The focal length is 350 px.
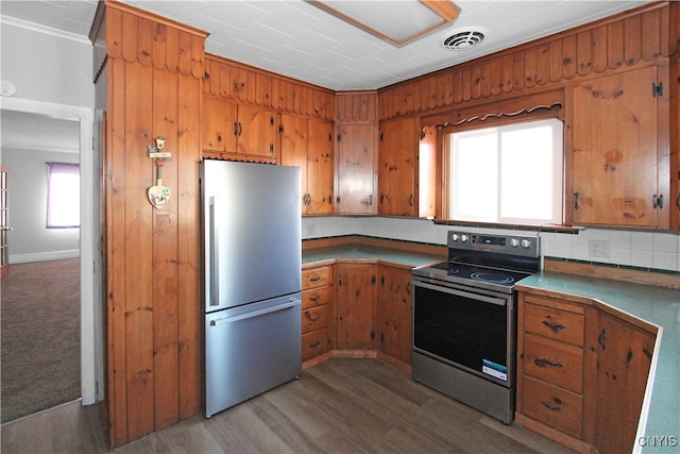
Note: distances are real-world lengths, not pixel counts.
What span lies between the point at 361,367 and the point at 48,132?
6450 millimetres

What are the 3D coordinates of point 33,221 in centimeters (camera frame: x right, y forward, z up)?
(-653, 752, 11)

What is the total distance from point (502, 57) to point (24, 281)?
771cm

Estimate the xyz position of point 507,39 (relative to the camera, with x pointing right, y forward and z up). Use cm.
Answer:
(114, 241, 127)

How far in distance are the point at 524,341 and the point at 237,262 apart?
191 centimetres

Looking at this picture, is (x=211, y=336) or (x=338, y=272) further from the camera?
(x=338, y=272)

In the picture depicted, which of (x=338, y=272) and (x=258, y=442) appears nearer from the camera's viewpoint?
(x=258, y=442)

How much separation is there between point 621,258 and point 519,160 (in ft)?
3.27

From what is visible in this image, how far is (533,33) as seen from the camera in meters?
2.31

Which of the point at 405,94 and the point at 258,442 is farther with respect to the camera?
the point at 405,94

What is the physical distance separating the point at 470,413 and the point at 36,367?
11.4 ft

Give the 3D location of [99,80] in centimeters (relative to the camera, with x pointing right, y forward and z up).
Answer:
(-152, 224, 93)

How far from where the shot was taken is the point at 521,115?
2709 mm

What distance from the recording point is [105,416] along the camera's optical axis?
208cm

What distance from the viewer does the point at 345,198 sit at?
3.54 meters

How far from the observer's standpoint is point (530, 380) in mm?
2182

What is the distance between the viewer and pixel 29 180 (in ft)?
24.5

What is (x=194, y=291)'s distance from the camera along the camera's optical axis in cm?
233

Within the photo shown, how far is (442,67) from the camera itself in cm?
291

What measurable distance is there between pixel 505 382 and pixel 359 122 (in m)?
2.52

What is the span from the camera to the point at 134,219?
6.86ft
